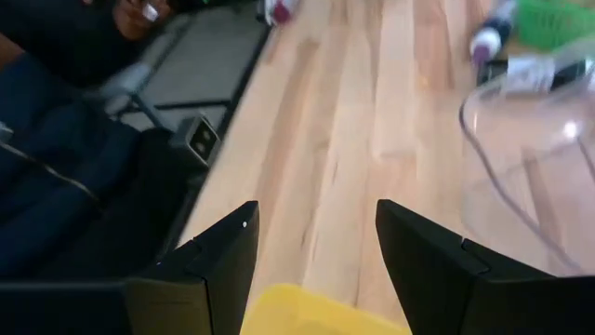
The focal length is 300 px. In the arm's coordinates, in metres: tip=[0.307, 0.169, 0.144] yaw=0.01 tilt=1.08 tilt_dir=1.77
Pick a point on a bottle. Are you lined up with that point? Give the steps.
Bottle: at (493, 36)
Going straight down, the gripper lands at: (381, 316)
Error right in the picture: about 0.170 m
Error up in the picture: about 0.261 m
Picture right, in the arm's axes = (cos(yaw), sin(yaw)) = (cos(0.01), sin(0.01)) = (1.000, 0.010)
Picture up, in the arm's axes = (-sin(yaw), cos(yaw)) = (-0.010, 1.000)
Move = error right * picture right + error up * picture up = 0.170 * (1.000, 0.010) + 0.261 * (-0.010, 1.000) = (0.167, 0.263) m
Target = tip + move = (0.307, 0.169) + (0.167, 0.263) = (0.474, 0.432) m
Distance to move = sqrt(0.167^2 + 0.263^2) = 0.312 m
Lined up (within 0.02 m)? 0.312 >= 0.02, so no
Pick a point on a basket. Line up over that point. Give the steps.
Basket: at (554, 21)
Going straight down, the gripper lands at: (381, 316)
Error right in the picture: about 0.223 m
Error up in the picture: about 0.253 m
Picture right, in the arm's axes = (cos(yaw), sin(yaw)) = (cos(0.01), sin(0.01)) = (1.000, 0.010)
Picture up, in the arm's axes = (-sin(yaw), cos(yaw)) = (-0.010, 1.000)
Move = error right * picture right + error up * picture up = 0.223 * (1.000, 0.010) + 0.253 * (-0.010, 1.000) = (0.220, 0.255) m
Target = tip + move = (0.307, 0.169) + (0.220, 0.255) = (0.527, 0.424) m
Distance to move = sqrt(0.220^2 + 0.255^2) = 0.337 m
Lined up before moving (within 0.02 m)? 0.337 >= 0.02, so no
